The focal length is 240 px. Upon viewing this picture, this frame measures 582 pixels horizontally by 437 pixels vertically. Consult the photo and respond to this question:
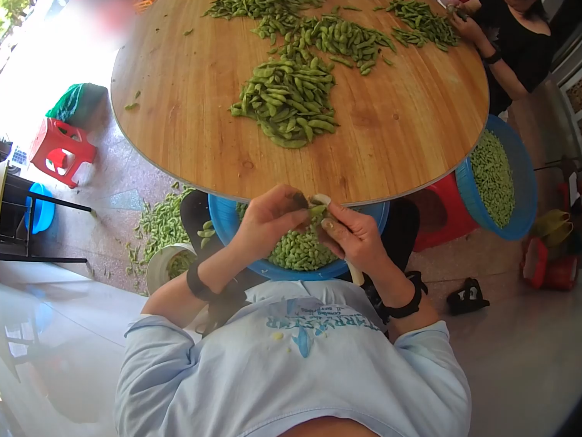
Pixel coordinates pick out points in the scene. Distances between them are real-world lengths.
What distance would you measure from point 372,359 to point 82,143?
73.92 inches

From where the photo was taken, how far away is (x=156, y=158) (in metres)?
0.397

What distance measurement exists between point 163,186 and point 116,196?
36.1 centimetres

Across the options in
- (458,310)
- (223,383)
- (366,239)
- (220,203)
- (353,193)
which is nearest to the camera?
(223,383)

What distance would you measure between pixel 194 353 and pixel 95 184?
1.562 meters

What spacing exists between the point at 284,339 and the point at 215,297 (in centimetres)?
45.7

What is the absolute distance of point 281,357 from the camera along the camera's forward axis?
22.5 centimetres

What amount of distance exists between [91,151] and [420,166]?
73.42 inches

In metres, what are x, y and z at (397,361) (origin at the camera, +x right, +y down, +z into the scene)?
(0.130, 0.170, 0.224)

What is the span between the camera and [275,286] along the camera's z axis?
0.440 meters

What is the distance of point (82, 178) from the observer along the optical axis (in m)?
1.173

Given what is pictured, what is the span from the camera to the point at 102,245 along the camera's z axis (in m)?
1.129

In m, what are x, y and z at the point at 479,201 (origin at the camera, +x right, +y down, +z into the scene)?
(0.529, -0.038, 0.503)

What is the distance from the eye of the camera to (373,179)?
385 millimetres

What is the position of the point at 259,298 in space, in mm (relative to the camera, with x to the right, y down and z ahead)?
(-59, 154, 434)

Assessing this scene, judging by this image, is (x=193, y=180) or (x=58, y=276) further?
(x=58, y=276)

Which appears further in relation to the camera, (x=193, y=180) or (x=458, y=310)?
(x=458, y=310)

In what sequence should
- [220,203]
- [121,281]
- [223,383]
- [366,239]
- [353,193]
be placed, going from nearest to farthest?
[223,383]
[366,239]
[353,193]
[220,203]
[121,281]

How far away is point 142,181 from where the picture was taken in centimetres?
116.7

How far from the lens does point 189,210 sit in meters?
0.579

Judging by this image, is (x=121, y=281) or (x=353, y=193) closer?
(x=353, y=193)

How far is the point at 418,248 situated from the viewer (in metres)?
0.956

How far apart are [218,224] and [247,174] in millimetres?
177
